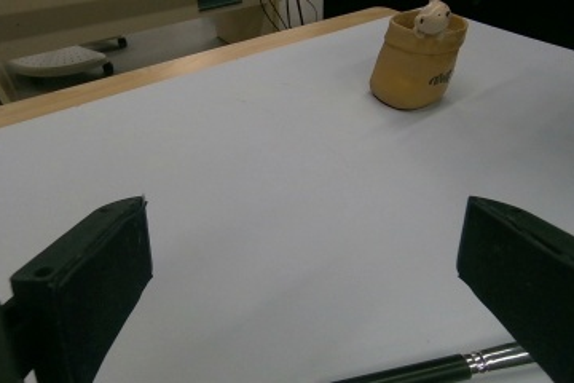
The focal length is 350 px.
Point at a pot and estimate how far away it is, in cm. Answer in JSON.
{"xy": [416, 61], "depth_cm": 32.7}
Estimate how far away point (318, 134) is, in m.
0.332
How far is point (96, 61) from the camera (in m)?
1.682
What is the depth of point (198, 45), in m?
2.001
